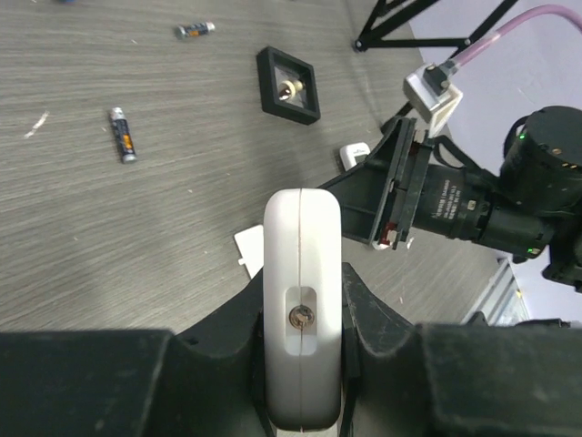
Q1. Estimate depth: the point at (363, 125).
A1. 540 mm or so.

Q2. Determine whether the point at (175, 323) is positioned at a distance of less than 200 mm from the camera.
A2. No.

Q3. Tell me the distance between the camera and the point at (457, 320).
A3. Roughly 590 mm from the viewpoint.

